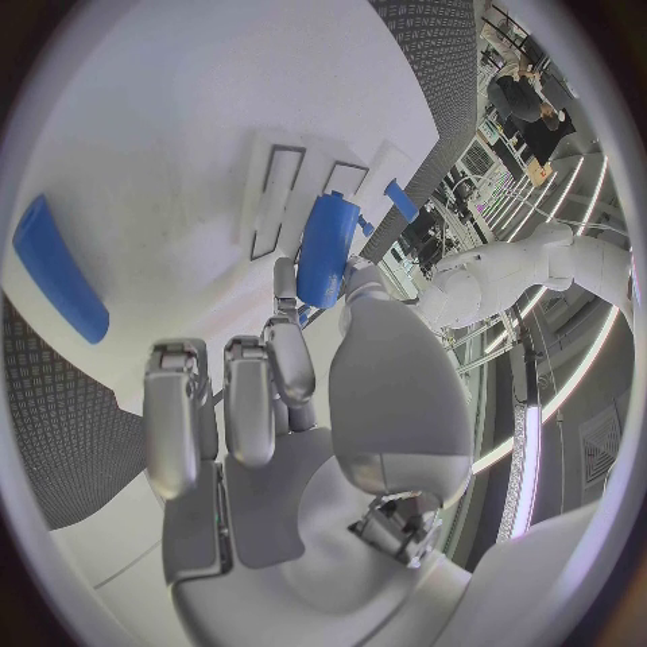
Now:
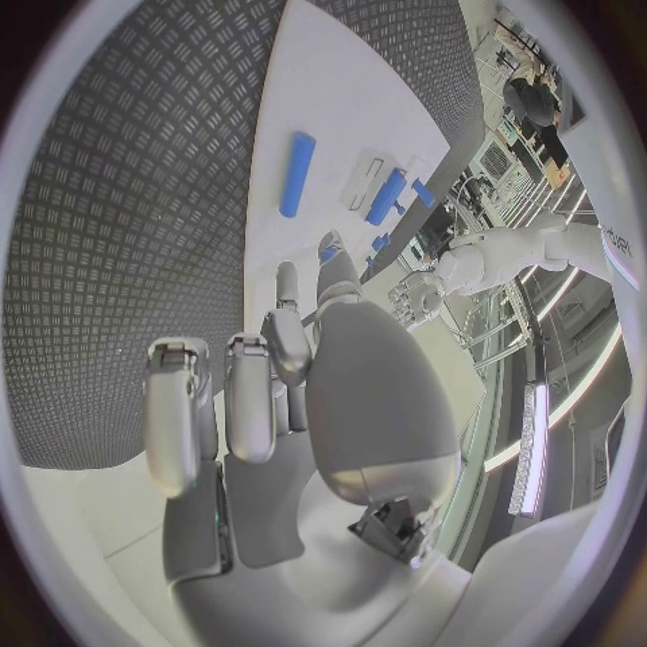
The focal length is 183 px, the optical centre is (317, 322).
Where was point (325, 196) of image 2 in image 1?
[190, 250]
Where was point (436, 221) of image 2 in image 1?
[417, 223]
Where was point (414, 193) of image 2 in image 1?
[390, 200]
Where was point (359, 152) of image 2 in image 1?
[243, 142]
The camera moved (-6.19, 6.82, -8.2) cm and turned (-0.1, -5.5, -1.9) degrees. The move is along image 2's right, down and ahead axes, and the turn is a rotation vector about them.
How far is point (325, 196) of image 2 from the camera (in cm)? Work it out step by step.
In image 1: (190, 250)
Lens distortion: too large to triangulate
Depth by eye ≈ 16.2 cm
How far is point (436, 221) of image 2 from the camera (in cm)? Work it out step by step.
In image 1: (417, 223)
Lens distortion: too large to triangulate
Depth by eye ≈ 136.7 cm
